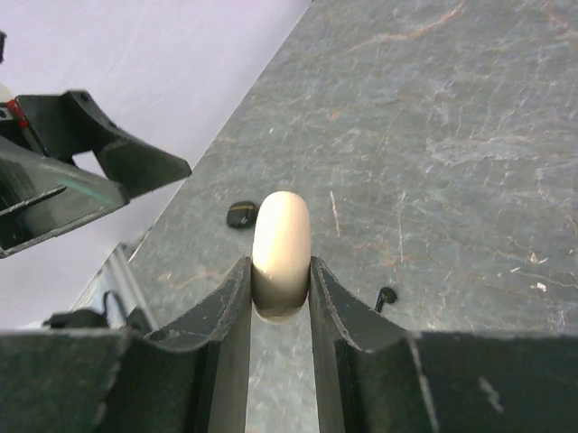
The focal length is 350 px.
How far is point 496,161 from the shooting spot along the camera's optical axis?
14.08 inches

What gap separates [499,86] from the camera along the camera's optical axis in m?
0.39

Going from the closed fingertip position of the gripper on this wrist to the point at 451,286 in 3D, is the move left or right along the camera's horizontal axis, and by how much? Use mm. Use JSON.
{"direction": "right", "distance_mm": 158}

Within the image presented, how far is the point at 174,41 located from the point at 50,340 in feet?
2.46

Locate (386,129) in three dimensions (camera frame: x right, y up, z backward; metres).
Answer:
(0.129, 0.115, -0.462)

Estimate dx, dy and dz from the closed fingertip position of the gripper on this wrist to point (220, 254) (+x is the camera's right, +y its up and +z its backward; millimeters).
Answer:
(-102, -38, -406)

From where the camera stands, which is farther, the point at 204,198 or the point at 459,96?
the point at 204,198

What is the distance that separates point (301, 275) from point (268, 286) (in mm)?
13

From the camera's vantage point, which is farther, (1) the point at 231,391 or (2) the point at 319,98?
(2) the point at 319,98

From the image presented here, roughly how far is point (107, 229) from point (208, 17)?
1.576 ft

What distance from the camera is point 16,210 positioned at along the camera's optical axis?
0.20 metres

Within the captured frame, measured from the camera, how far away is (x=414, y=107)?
0.45 m

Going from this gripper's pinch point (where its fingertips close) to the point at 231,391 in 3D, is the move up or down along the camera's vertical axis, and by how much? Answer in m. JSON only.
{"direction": "down", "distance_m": 0.018}

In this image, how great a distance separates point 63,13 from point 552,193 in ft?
2.34

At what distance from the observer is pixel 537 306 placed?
0.29 m

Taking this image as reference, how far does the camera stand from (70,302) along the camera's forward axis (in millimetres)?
771

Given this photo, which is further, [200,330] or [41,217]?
[41,217]

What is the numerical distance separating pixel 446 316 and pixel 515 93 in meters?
0.25

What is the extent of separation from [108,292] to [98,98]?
370 mm

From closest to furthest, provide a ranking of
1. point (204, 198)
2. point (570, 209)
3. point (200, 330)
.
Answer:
point (200, 330), point (570, 209), point (204, 198)

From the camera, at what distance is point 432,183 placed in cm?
39.0

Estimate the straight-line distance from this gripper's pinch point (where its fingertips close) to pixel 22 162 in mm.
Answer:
166

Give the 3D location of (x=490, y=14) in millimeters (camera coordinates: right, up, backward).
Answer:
(255, 254, -438)

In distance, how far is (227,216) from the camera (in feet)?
1.92

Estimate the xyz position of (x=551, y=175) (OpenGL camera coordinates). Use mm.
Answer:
(244, 39, -322)

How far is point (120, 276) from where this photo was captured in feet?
2.32

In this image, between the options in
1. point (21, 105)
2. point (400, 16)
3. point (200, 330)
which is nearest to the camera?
point (200, 330)
